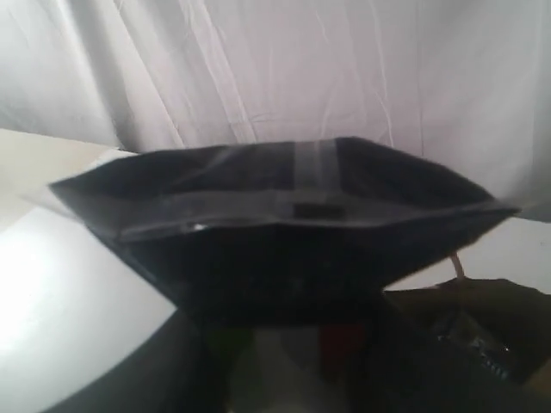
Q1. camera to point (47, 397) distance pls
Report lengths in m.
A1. 0.561 m

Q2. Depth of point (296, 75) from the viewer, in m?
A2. 0.792 m

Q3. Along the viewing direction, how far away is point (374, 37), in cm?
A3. 65.6 cm

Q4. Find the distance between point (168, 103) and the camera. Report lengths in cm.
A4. 106.4 cm

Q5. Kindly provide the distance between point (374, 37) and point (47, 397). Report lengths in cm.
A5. 68.5 cm

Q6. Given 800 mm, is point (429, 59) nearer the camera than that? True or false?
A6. true

